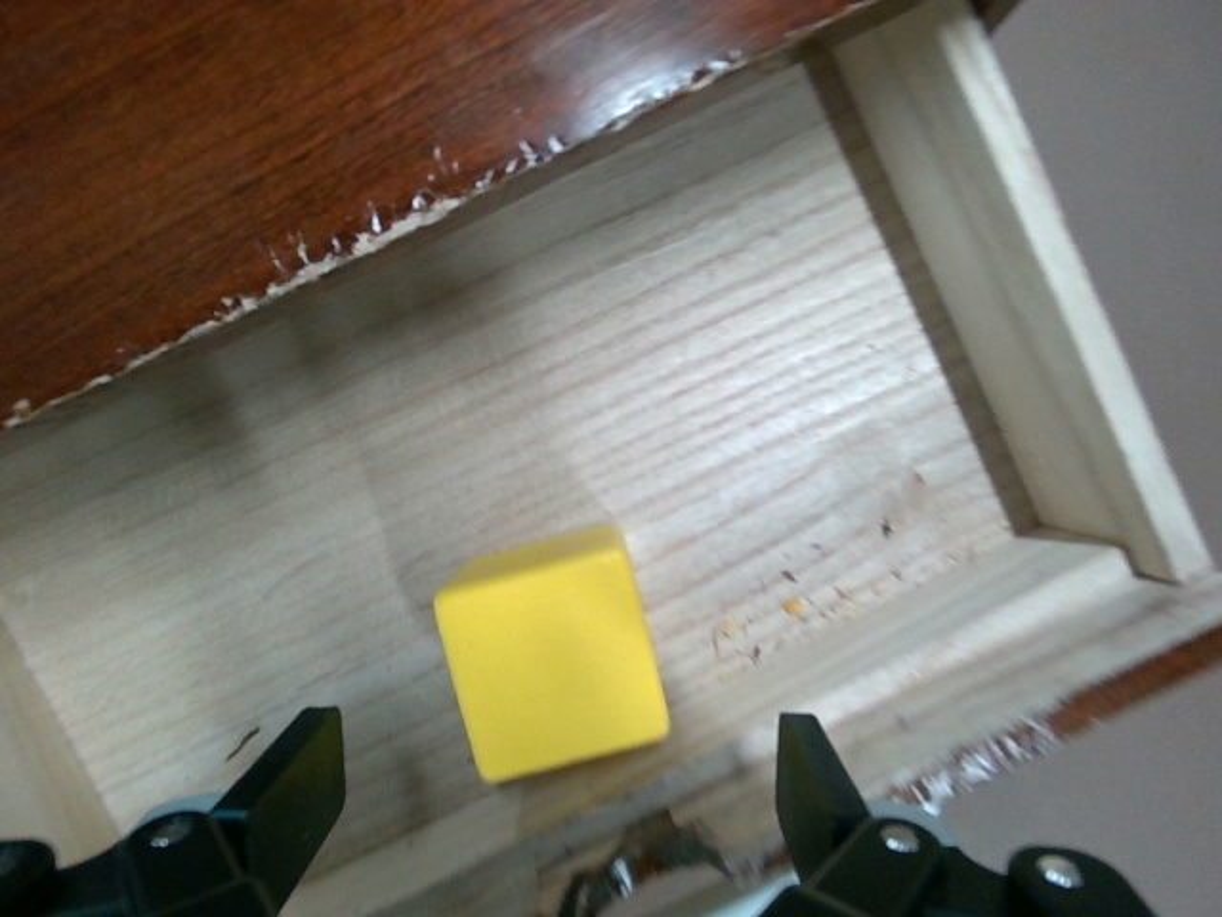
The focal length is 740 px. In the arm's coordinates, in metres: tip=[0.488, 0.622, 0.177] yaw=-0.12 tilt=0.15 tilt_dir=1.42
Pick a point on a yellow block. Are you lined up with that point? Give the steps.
Yellow block: pixel (545, 635)
Where the gripper would land: (570, 709)
Gap right in the picture ≈ -0.006 m
Gap up in the picture ≈ 0.018 m
Picture right, in the arm's axes = (cos(yaw), sin(yaw)) = (cos(-0.12), sin(-0.12)) = (0.993, -0.120)
Picture up, in the arm's axes = (-sin(yaw), cos(yaw)) = (0.120, 0.993)
Move = gap right × picture right + gap up × picture up = -0.006 × (0.993, -0.120) + 0.018 × (0.120, 0.993) = (-0.004, 0.019) m
New position = tip + move = (0.488, 0.622) + (-0.004, 0.019) = (0.484, 0.641) m
Length of the move = √((-0.004)² + 0.019²) = 0.019 m
Lined up (within 0.02 m)? 0.019 < 0.02, so yes
